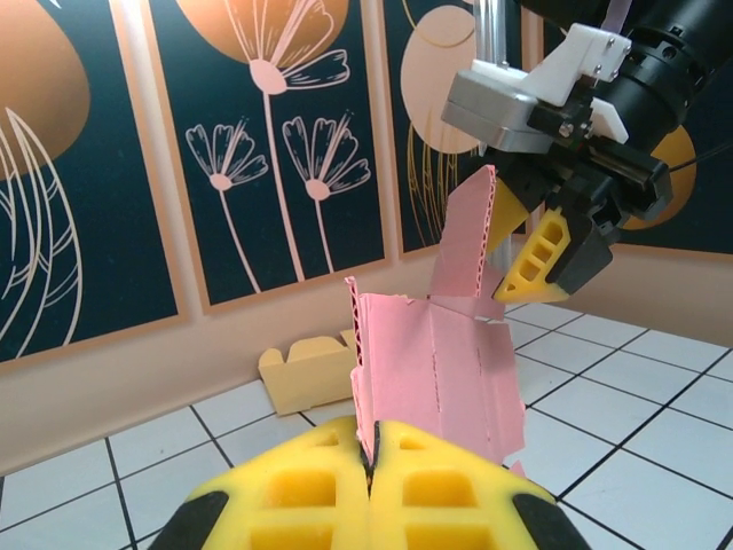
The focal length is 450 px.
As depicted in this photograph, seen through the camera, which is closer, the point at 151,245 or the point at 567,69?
the point at 567,69

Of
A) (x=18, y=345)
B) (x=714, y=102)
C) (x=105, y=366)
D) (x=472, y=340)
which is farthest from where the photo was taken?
(x=714, y=102)

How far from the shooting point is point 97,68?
51.1 centimetres

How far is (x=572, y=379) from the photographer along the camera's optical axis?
555mm

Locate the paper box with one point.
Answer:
[441, 367]

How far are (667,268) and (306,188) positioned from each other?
0.561 m

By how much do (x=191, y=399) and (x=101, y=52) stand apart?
445 millimetres

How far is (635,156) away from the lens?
0.212 metres

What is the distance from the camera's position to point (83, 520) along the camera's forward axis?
1.344 feet

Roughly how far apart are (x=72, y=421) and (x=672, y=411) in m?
0.687

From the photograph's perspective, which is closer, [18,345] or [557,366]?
[18,345]

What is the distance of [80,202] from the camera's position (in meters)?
0.521

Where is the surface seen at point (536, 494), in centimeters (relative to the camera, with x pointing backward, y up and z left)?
(-6.3, -3.0, -2.4)

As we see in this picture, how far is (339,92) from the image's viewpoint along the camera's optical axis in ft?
2.267

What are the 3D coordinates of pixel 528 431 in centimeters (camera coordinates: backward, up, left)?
(-46.7, -15.9, -17.0)

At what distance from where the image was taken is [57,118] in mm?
497

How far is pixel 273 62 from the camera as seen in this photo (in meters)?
0.624

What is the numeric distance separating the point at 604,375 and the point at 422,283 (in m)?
0.364
